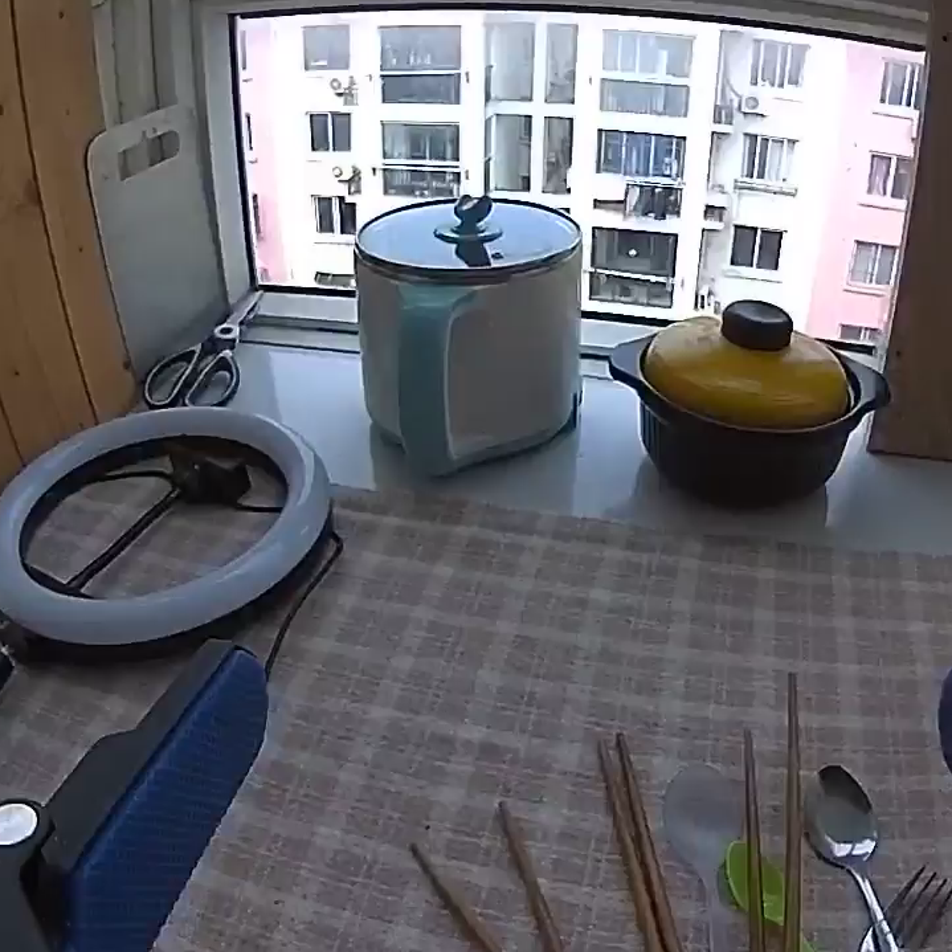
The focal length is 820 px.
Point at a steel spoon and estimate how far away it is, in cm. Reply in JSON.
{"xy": [848, 825], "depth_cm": 34.4}
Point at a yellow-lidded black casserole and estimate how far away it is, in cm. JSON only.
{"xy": [752, 408], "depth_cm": 52.2}
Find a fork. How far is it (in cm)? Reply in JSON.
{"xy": [918, 911], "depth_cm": 29.9}
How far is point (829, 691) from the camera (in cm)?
42.1
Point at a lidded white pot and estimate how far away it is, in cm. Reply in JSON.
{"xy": [468, 329], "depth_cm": 51.8}
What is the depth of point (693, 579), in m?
0.50
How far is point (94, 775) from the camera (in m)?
0.07
